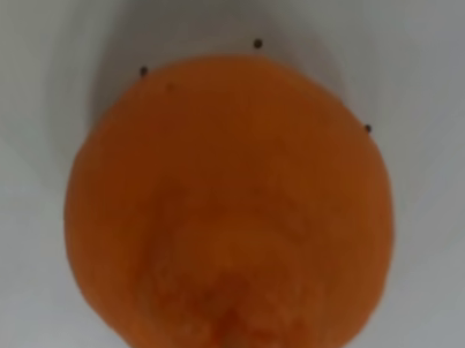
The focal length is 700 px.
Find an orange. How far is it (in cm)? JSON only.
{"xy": [230, 219], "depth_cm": 14.4}
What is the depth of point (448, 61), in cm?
20.1
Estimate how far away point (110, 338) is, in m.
0.226
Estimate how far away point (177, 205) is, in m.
0.148
